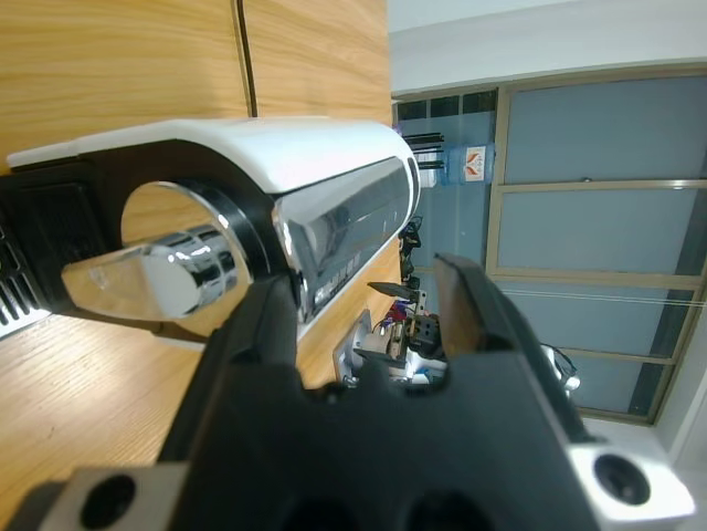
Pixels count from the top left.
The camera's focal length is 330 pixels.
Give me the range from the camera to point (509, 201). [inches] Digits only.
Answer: 82.8
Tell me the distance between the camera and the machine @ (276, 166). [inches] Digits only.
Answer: 4.7
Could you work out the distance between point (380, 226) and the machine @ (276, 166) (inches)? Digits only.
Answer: 3.3
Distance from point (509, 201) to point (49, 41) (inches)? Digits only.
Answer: 88.9
